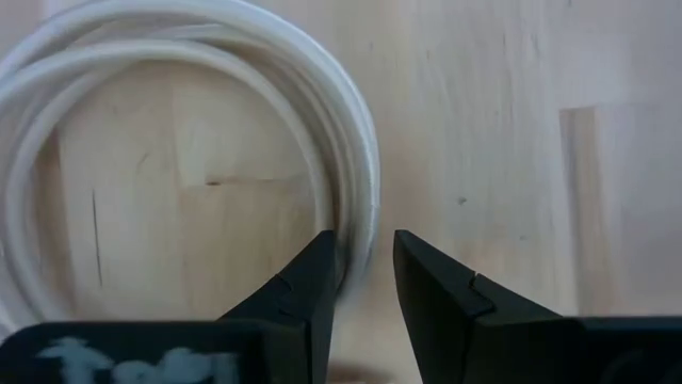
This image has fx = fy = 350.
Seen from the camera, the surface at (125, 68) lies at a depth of 12.1 centimeters.
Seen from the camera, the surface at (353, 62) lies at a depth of 11.5 centimeters.
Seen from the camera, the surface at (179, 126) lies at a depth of 12.2 centimeters.
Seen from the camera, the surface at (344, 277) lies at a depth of 11.5 centimeters.
